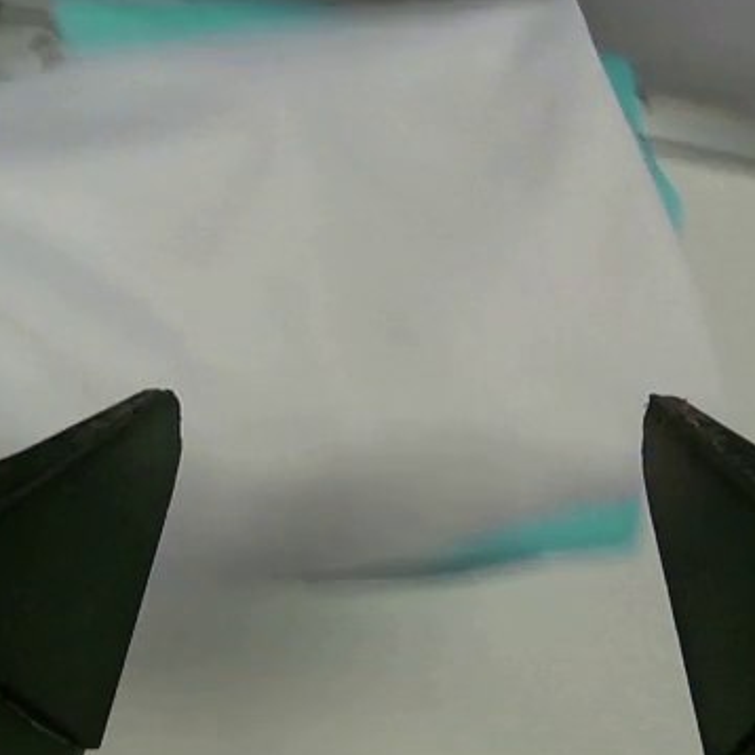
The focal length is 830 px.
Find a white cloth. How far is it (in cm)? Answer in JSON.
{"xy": [376, 235], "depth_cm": 27.1}
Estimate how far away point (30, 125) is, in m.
0.255
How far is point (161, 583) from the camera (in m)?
0.365
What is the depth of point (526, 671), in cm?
39.5
